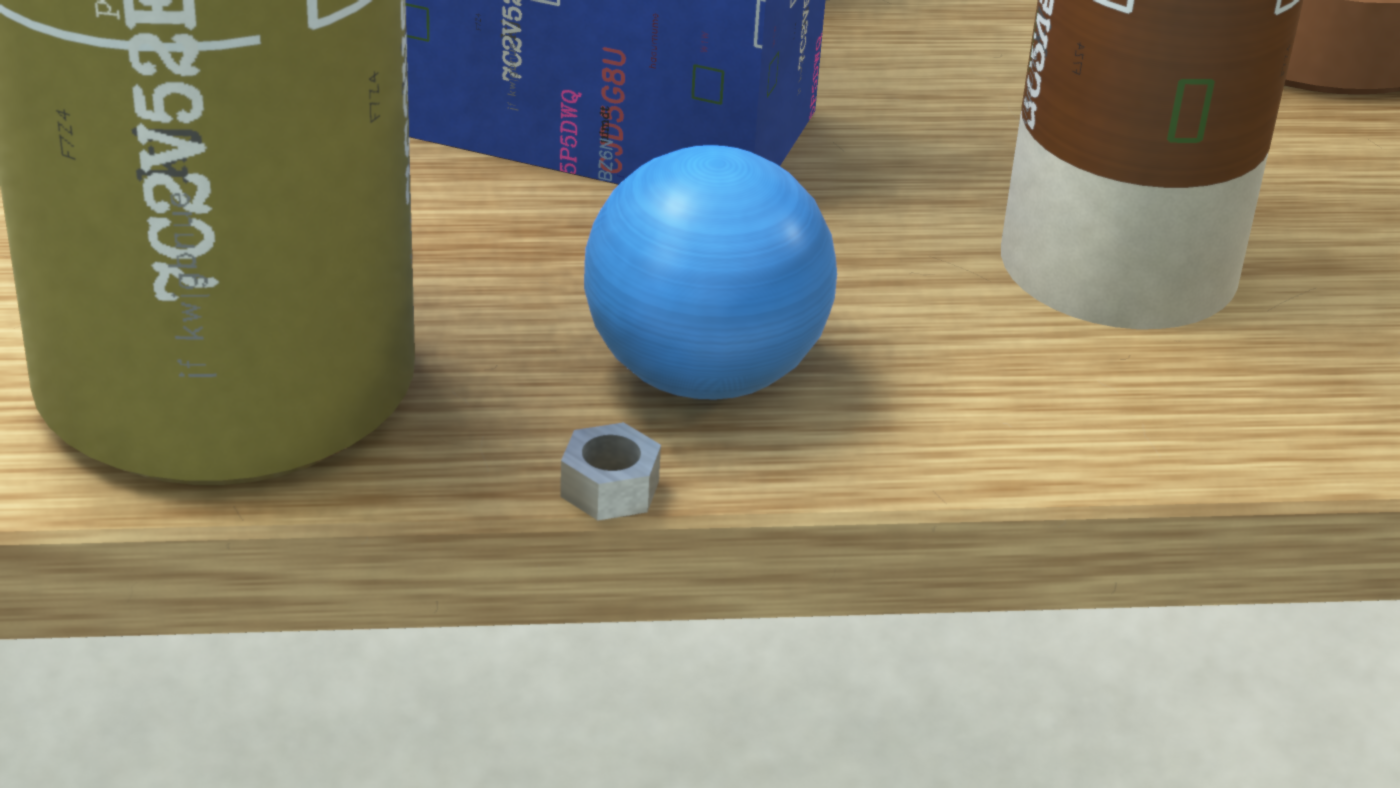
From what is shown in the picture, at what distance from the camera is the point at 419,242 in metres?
0.574

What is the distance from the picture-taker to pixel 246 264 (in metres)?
0.456

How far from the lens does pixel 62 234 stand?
0.456m

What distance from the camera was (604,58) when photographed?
0.580 metres

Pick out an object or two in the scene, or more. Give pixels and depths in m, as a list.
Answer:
- nut (610,471): 0.488 m

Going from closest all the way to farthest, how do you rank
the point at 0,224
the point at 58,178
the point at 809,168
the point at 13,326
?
the point at 58,178 → the point at 13,326 → the point at 0,224 → the point at 809,168

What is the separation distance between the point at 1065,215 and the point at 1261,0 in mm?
70

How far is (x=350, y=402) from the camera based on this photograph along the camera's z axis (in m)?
0.491

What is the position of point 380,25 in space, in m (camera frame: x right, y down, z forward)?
(-0.062, -0.072, 0.452)

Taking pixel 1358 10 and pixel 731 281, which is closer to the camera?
pixel 731 281

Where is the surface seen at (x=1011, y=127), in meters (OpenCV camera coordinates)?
(0.086, -0.073, 0.636)

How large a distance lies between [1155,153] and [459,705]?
1.234 metres

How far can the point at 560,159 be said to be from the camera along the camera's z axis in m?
0.602

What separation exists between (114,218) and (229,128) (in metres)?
0.031

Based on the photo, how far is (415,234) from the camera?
577mm

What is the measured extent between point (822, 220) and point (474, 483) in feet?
0.314

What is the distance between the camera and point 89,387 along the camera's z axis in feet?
1.566
